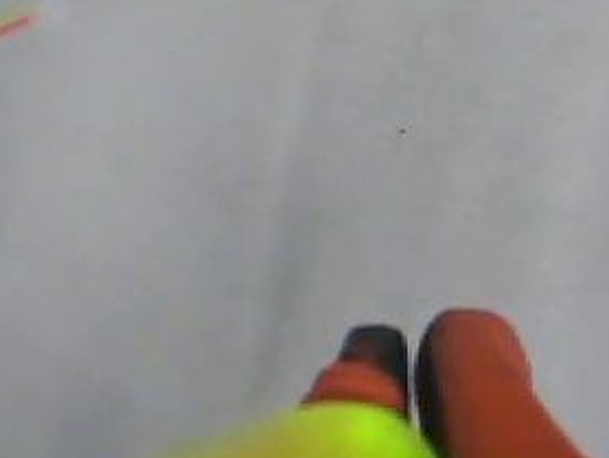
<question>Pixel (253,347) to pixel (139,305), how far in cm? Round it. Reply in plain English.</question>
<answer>~7 cm</answer>
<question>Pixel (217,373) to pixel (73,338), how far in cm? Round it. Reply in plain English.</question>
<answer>~10 cm</answer>
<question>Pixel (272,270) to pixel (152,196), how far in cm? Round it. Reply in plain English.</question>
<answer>~8 cm</answer>
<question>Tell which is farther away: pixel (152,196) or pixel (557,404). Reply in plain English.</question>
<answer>Pixel (152,196), by depth.</answer>
